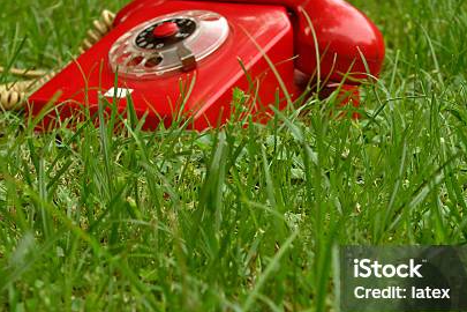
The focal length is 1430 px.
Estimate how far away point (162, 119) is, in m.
0.895
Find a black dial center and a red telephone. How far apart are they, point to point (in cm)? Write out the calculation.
Black dial center: pixel (165, 41), depth ≈ 96.7 cm
Red telephone: pixel (218, 49), depth ≈ 96.0 cm
Difference across the image ≈ 3.7 cm
Depth difference = 96.7 - 96.0 = 0.7 cm
Total distance = √(difference across the image² + depth difference²) = √(3.7² + 0.7²) = 3.8 cm
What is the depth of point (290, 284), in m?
0.746
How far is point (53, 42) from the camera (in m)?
1.167
